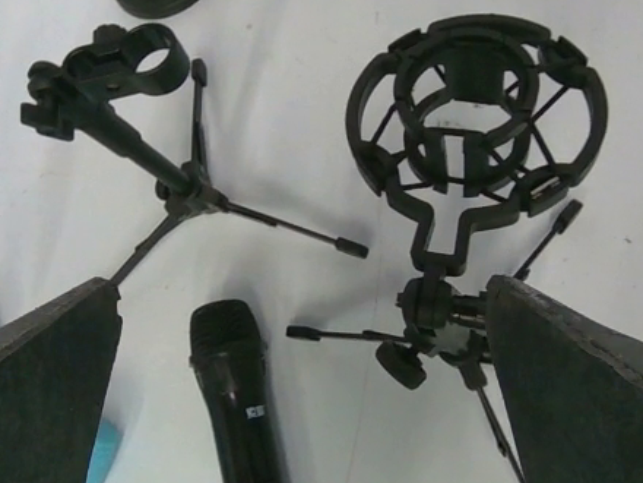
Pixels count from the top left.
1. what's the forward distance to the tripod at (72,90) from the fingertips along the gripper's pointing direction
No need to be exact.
15 centimetres
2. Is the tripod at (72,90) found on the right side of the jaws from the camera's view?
No
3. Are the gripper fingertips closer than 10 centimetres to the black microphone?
No
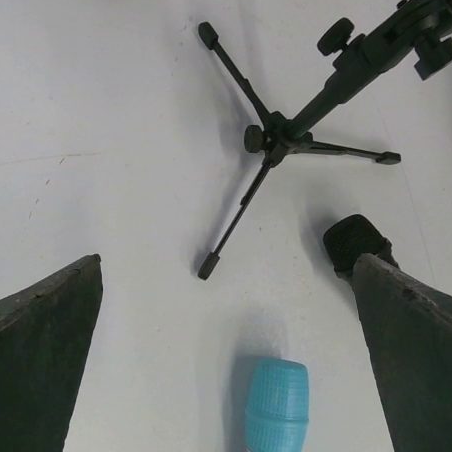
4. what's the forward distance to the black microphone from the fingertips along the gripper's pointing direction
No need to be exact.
12 centimetres
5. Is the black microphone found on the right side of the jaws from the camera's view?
Yes
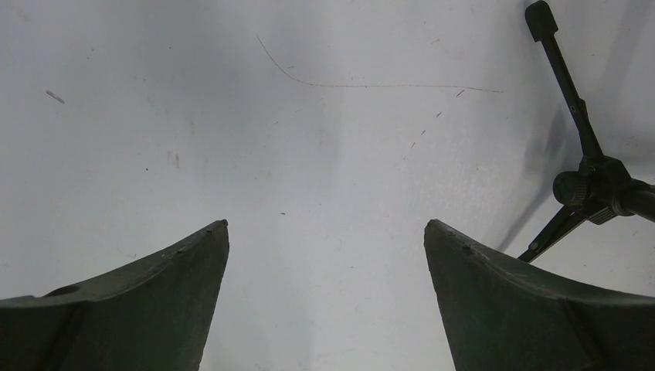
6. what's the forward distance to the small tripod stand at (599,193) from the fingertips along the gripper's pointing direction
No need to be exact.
4 centimetres
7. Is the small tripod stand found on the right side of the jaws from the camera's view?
Yes
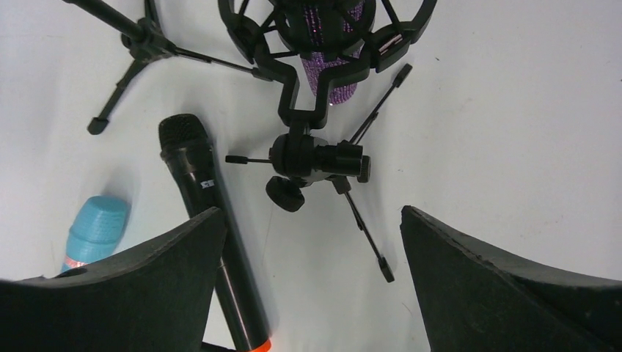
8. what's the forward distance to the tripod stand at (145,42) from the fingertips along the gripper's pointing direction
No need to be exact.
21 centimetres
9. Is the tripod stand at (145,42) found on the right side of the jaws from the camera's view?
No
